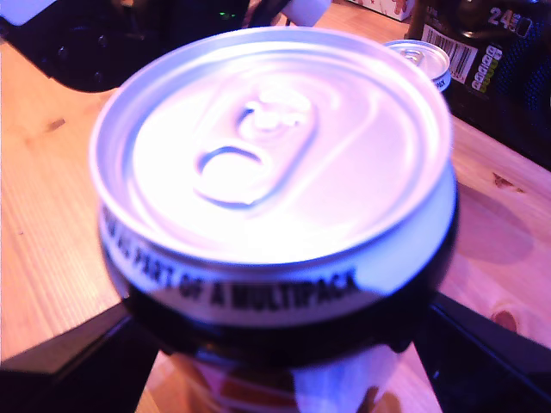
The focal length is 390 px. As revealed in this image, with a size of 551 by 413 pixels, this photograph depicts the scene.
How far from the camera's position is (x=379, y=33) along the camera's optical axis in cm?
51.2

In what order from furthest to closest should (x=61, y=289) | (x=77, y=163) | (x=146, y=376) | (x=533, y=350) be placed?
(x=77, y=163)
(x=61, y=289)
(x=146, y=376)
(x=533, y=350)

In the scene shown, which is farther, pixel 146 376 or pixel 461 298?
pixel 461 298

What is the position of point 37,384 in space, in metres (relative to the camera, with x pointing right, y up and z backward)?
(-0.044, -0.032, -0.070)

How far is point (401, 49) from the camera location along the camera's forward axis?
0.28 m

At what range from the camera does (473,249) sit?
0.30 m

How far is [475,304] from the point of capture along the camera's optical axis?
0.27m

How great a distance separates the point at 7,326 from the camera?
0.948 ft

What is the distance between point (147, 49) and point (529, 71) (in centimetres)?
29.4

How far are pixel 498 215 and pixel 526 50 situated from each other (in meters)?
0.13

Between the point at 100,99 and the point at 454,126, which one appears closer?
the point at 454,126

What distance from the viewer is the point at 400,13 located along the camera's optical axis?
514mm

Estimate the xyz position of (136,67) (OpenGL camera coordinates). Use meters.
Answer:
(-0.090, 0.088, -0.244)

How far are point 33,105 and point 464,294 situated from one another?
0.51 meters

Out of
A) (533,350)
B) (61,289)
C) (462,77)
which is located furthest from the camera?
(462,77)

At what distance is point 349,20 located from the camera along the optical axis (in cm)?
54.0

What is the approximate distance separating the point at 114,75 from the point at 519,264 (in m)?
0.31

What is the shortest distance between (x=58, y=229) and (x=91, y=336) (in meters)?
0.30

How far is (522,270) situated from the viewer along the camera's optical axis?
0.28 m

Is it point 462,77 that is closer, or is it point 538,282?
point 538,282

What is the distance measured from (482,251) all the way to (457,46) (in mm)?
190

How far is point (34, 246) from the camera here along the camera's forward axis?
335 mm

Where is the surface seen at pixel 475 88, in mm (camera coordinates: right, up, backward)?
(179, 111, -361)
